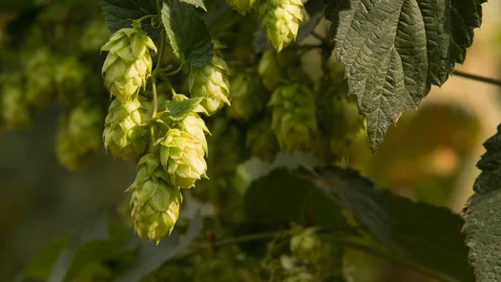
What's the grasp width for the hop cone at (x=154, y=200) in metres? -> Around 0.022 meters
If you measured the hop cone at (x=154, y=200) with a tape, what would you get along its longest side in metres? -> Around 0.038 meters
